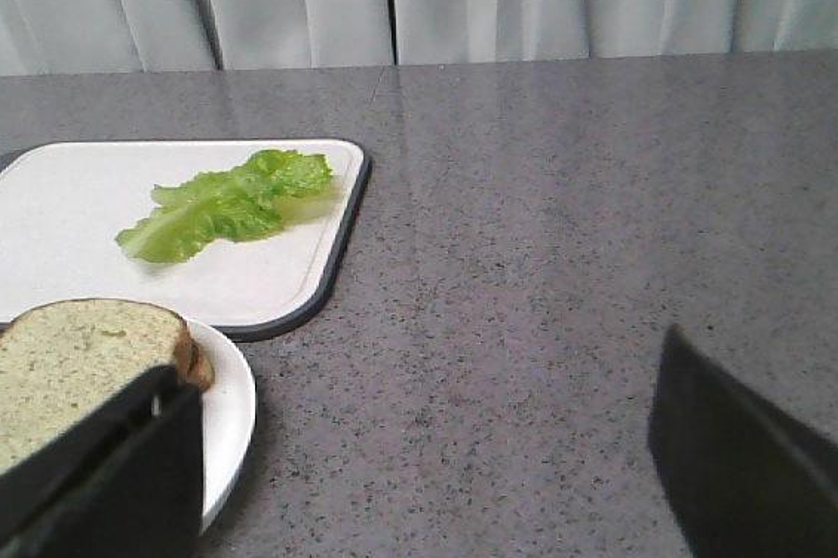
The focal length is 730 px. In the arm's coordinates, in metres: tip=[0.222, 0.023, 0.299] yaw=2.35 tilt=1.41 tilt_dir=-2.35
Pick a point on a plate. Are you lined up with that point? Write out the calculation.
Plate: at (229, 405)
Spot straight below the gripper: below the image
Gap right in the image ≈ -0.112 m
Gap up in the image ≈ 0.182 m
Image right, in the arm's axes = (cos(yaw), sin(yaw)) = (cos(2.35), sin(2.35)) = (-0.703, 0.711)
Image up, in the arm's axes = (-sin(yaw), cos(yaw)) = (-0.711, -0.703)
Move = gap right * image right + gap up * image up = -0.112 * (-0.703, 0.711) + 0.182 * (-0.711, -0.703) = (-0.051, -0.208) m
New position = tip + move = (0.222, 0.023) + (-0.051, -0.208) = (0.171, -0.185) m
Length of the move = sqrt((-0.051)^2 + (-0.208)^2) = 0.214 m
Lined up (within 0.02 m)? 0.214 >= 0.02, so no
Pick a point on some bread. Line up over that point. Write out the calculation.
Bread: at (67, 353)
Spot straight below the gripper: below the image
Gap right in the image ≈ -0.186 m
Gap up in the image ≈ 0.193 m
Image right, in the arm's axes = (cos(yaw), sin(yaw)) = (cos(2.35), sin(2.35)) = (-0.703, 0.711)
Image up, in the arm's axes = (-sin(yaw), cos(yaw)) = (-0.711, -0.703)
Move = gap right * image right + gap up * image up = -0.186 * (-0.703, 0.711) + 0.193 * (-0.711, -0.703) = (-0.006, -0.268) m
New position = tip + move = (0.222, 0.023) + (-0.006, -0.268) = (0.216, -0.245) m
Length of the move = sqrt((-0.006)^2 + (-0.268)^2) = 0.268 m
Lined up before moving (within 0.02 m)? 0.268 >= 0.02, so no
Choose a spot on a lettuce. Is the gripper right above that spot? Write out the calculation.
Lettuce: at (229, 205)
Spot straight below the gripper: below the image
Gap right in the image ≈ -0.146 m
Gap up in the image ≈ 0.360 m
Image right, in the arm's axes = (cos(yaw), sin(yaw)) = (cos(2.35), sin(2.35)) = (-0.703, 0.711)
Image up, in the arm's axes = (-sin(yaw), cos(yaw)) = (-0.711, -0.703)
Move = gap right * image right + gap up * image up = -0.146 * (-0.703, 0.711) + 0.360 * (-0.711, -0.703) = (-0.153, -0.357) m
New position = tip + move = (0.222, 0.023) + (-0.153, -0.357) = (0.069, -0.334) m
Length of the move = sqrt((-0.153)^2 + (-0.357)^2) = 0.388 m
Lined up (within 0.02 m)? 0.388 >= 0.02, so no
